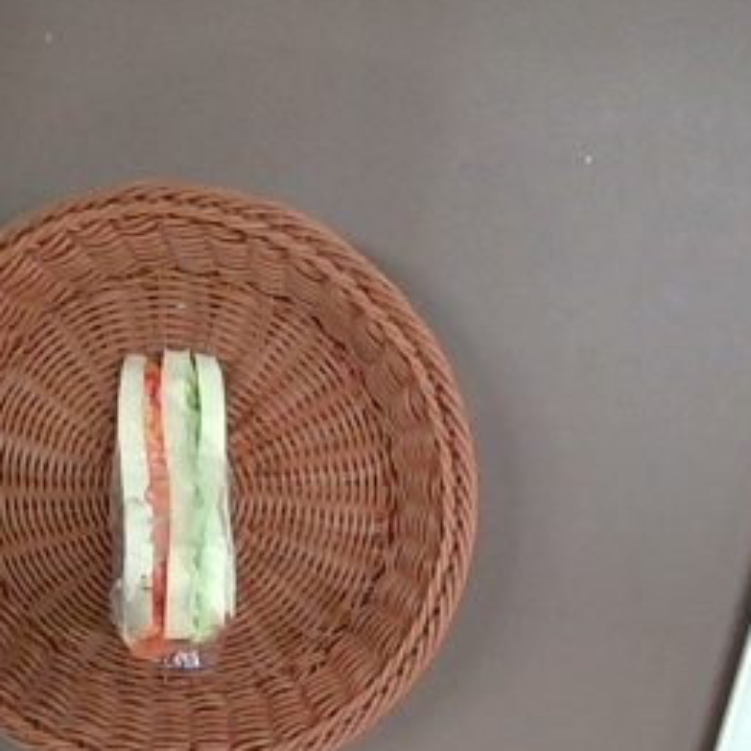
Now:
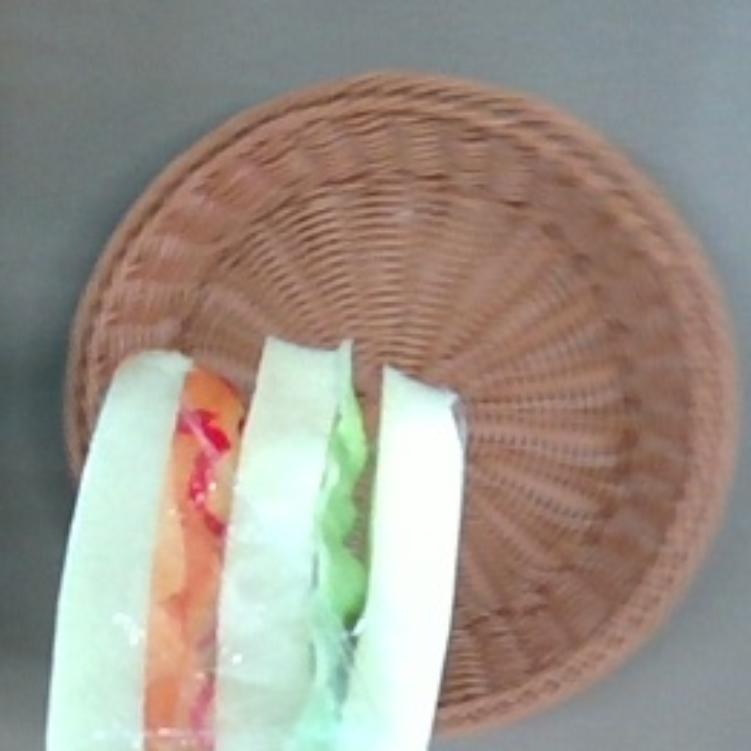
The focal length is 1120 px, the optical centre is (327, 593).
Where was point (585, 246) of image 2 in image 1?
[341, 335]
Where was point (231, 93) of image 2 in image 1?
[22, 198]
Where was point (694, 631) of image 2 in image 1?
[466, 685]
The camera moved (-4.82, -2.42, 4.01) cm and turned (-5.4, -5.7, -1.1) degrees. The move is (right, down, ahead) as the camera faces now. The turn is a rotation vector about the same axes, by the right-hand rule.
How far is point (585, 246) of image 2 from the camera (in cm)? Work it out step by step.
Match in image 1: (341, 335)
Lens distortion: small
With the camera's turn undone = (341, 335) rotated by (5.4, 5.7, 1.1) degrees = (461, 220)
Shift in x = 461 - 585 = -124 px
Pixels from centre = 461 - 327 = 134 px
Depth = (focal length * move right - pixels from centre * move ahead) / shift = (1120 * (-4.82) - 134 * 4.01) / (-124) = (-5398.4 - 537.34) / (-124) = -5935.74 / (-124) = 47.9 cm
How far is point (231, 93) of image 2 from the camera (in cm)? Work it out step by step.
Match in image 1: (22, 198)
Lens distortion: small
With the camera's turn undone = (22, 198) rotated by (5.4, 5.7, 1.1) degrees = (138, 80)
Shift in x = 138 - 231 = -93 px
Pixels from centre = 138 - 327 = -189 px
Depth = (focal length * move right - pixels from centre * move ahead) / shift = (1120 * (-4.82) - (-189) * 4.01) / (-93) = (-5398.4 - (-757.89)) / (-93) = -4640.51 / (-93) = 49.9 cm
